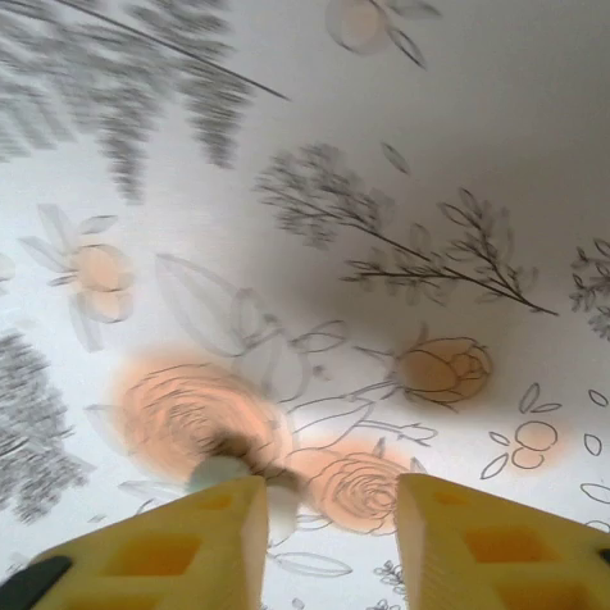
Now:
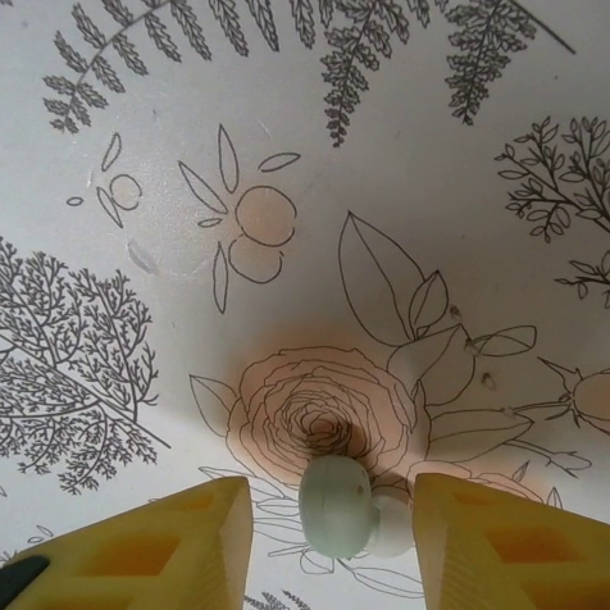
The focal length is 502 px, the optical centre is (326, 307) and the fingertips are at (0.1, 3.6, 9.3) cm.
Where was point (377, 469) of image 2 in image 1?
[261, 463]
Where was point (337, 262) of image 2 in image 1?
[167, 295]
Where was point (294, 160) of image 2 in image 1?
[105, 221]
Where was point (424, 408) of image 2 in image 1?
[280, 404]
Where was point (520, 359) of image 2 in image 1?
[340, 350]
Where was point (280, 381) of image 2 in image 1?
[157, 400]
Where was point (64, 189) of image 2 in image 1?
out of view
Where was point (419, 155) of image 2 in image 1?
[196, 199]
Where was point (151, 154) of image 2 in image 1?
out of view
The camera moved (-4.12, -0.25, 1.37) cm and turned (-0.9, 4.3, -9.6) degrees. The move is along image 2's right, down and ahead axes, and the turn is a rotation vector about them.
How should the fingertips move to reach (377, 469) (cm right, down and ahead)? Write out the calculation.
Match in image 1: (261, 463)
Lens distortion: small
With the camera's turn undone = (261, 463) rotated by (0.9, -4.3, 9.6) degrees = (198, 440)
Parallax in x = 198 − 377 = -179 px
Pixels from centre = 198 − 326 = -128 px
Depth = (focal length × move right − pixels from centre × move ahead) / parallax = (502 × (-4.12) − (-128) × 1.37) / (-179) = (-2068.24 − (-175.36)) / (-179) = -1892.88 / (-179) = 10.6 cm
Right of the camera = (x − centre x) × depth / focal length = (377 − 326) × 10.6 / 502 = 1.1 cm
Down from the camera = (y − centre y) × depth / focal length = (469 − 307) × 10.6 / 502 = 3.4 cm
Offset = (right, down, depth) − fingertips = (1.1, 3.4, 10.6) − (0.1, 3.6, 9.3) = (1.0, -0.2, 1.3) cm
Between the fingers? maybe
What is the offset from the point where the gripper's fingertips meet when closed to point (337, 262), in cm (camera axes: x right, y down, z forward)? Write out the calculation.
Match in image 1: (167, 295)
Lens distortion: small
With the camera's turn undone = (167, 295) rotated by (0.9, -4.3, 9.6) degrees = (130, 256)
Parallax in x = 130 − 337 = -207 px
Pixels from centre = 130 − 326 = -196 px
Depth = (focal length × move right − pixels from centre × move ahead) / parallax = (502 × (-4.12) − (-196) × 1.37) / (-207) = (-2068.24 − (-268.52)) / (-207) = -1799.72 / (-207) = 8.7 cm
Right of the camera = (x − centre x) × depth / focal length = (337 − 326) × 8.7 / 502 = 0.2 cm
Down from the camera = (y − centre y) × depth / focal length = (262 − 307) × 8.7 / 502 = -0.8 cm
Offset = (right, down, depth) − fingertips = (0.2, -0.8, 8.7) − (0.1, 3.6, 9.3) = (0.1, -4.4, -0.6) cm
Between the fingers? no
